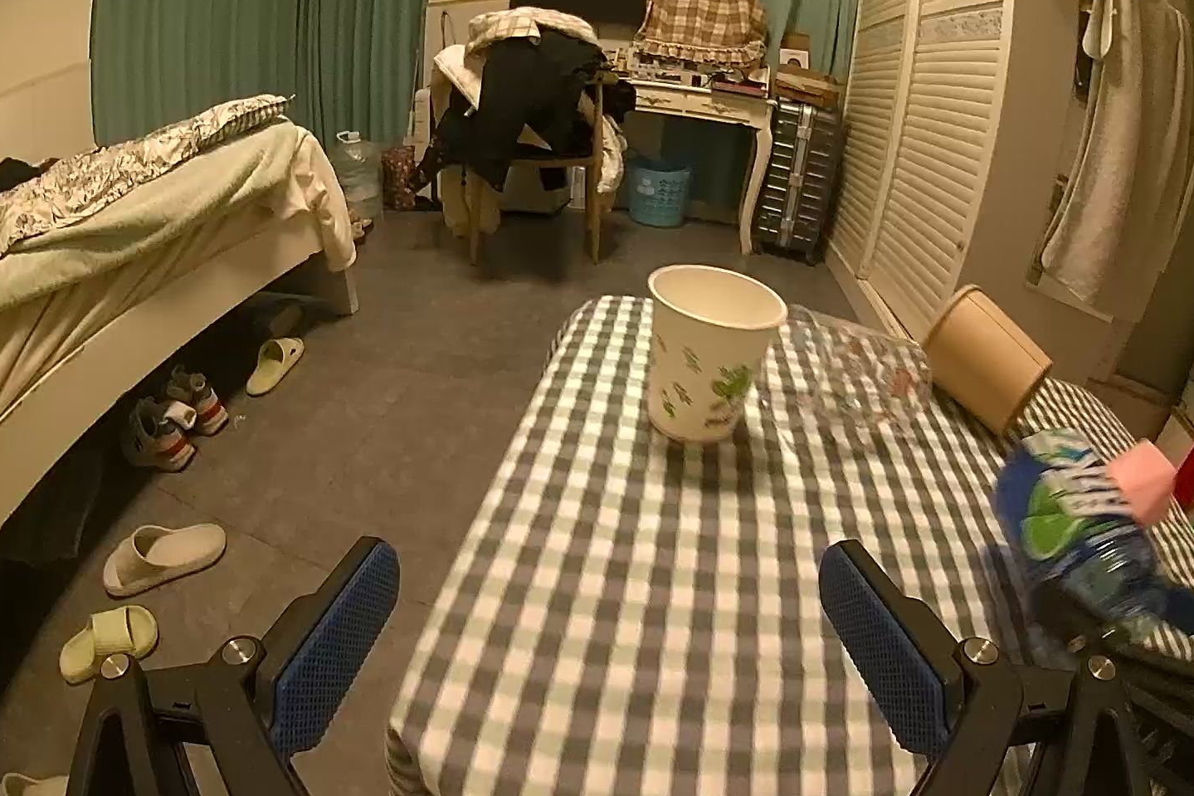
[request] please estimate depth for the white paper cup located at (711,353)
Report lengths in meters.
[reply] About 0.238 m
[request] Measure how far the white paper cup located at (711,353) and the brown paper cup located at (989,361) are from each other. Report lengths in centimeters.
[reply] About 22.0 cm
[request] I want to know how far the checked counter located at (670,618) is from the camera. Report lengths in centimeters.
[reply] About 18.8 cm
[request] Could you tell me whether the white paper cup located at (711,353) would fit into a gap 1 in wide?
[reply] No
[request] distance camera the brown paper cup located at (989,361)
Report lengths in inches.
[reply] About 11.1 in
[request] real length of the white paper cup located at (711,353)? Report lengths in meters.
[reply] About 0.098 m
